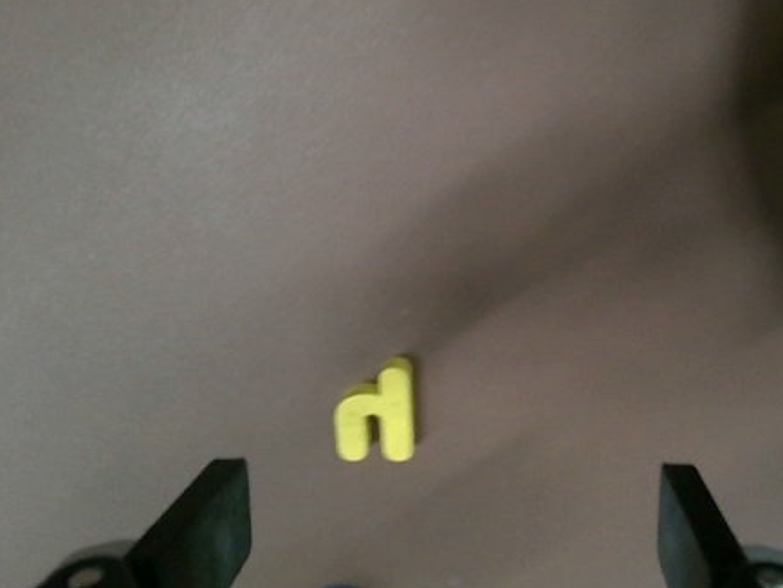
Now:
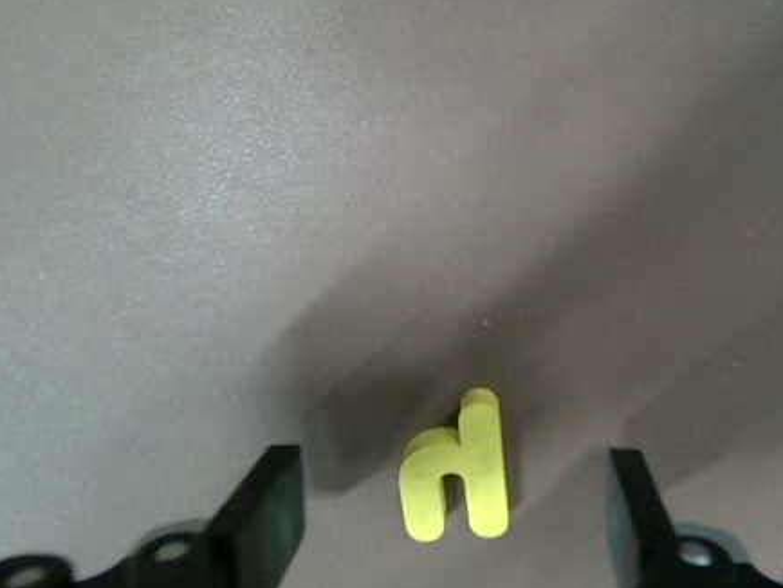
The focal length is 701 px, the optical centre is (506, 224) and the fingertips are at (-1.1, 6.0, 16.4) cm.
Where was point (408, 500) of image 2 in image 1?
[341, 431]
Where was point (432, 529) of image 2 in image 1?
[357, 452]
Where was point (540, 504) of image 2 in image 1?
[437, 440]
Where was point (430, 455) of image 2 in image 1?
[358, 401]
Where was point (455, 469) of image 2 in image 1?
[376, 411]
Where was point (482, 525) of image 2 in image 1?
[393, 452]
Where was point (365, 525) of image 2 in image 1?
[309, 446]
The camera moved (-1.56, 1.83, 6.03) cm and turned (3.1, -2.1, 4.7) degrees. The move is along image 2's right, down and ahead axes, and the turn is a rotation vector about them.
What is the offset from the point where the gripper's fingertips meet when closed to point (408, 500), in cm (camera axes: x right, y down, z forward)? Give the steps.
Match in image 1: (341, 431)
Lens distortion: small
With the camera's turn undone = (341, 431) rotated by (-3.1, 2.1, -4.7) degrees = (384, 483)
Shift in x = 384 − 408 = -24 px
Pixels from centre = 384 − 506 = -122 px
Depth = (focal length × move right − pixels from centre × move ahead) ÷ shift = (701 × (-1.56) − (-122) × 6.03) ÷ (-24) = (-1093.56 − (-735.66)) ÷ (-24) = -357.9 ÷ (-24) = 14.9 cm
Right of the camera = (x − centre x) × depth ÷ focal length = (408 − 506) × 14.9 ÷ 701 = -2.1 cm
Down from the camera = (y − centre y) × depth ÷ focal length = (500 − 224) × 14.9 ÷ 701 = 5.9 cm
Offset = (right, down, depth) − fingertips = (-2.1, 5.9, 14.9) − (-1.1, 6.0, 16.4) = (-1.0, -0.1, -1.5) cm
Between the fingers? yes
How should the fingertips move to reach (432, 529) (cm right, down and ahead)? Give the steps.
Match in image 1: (357, 452)
Lens distortion: small
With the camera's turn undone = (357, 452) rotated by (-3.1, 2.1, -4.7) degrees = (402, 504)
Shift in x = 402 − 432 = -30 px
Pixels from centre = 402 − 506 = -104 px
Depth = (focal length × move right − pixels from centre × move ahead) ÷ shift = (701 × (-1.56) − (-104) × 6.03) ÷ (-30) = (-1093.56 − (-627.12)) ÷ (-30) = -466.44 ÷ (-30) = 15.5 cm
Right of the camera = (x − centre x) × depth ÷ focal length = (432 − 506) × 15.5 ÷ 701 = -1.6 cm
Down from the camera = (y − centre y) × depth ÷ focal length = (529 − 224) × 15.5 ÷ 701 = 6.7 cm
Offset = (right, down, depth) − fingertips = (-1.6, 6.7, 15.5) − (-1.1, 6.0, 16.4) = (-0.5, 0.7, -0.9) cm
Between the fingers? yes
